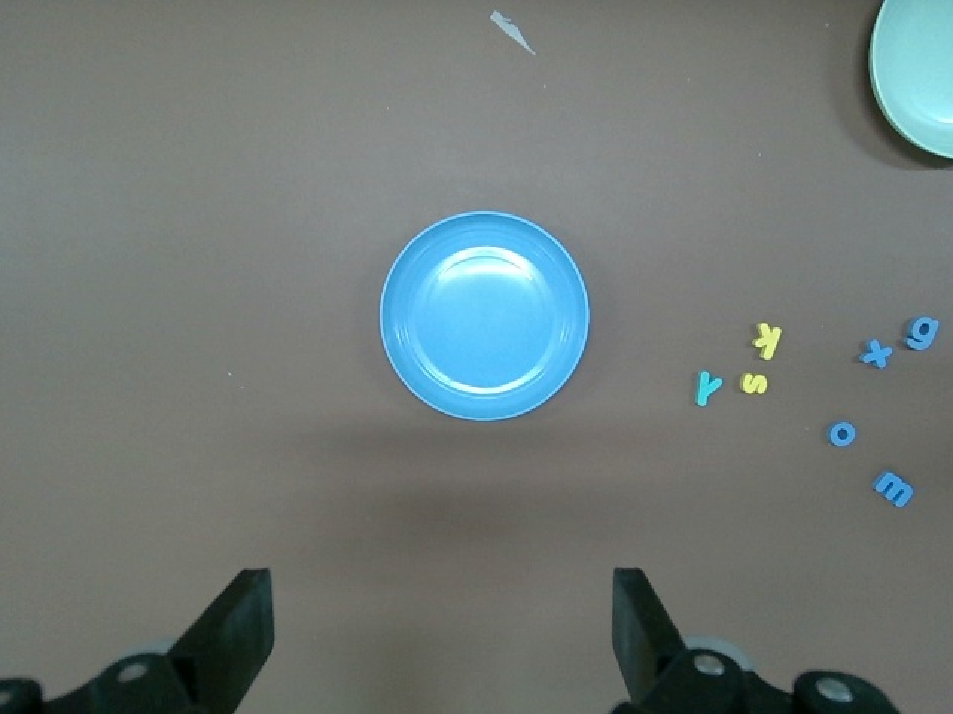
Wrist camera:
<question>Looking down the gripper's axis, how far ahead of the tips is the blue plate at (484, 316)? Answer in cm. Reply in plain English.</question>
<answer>It's 40.5 cm.</answer>
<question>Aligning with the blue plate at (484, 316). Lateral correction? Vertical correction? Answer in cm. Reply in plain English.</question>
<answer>Roughly 1.3 cm right and 7.3 cm up.</answer>
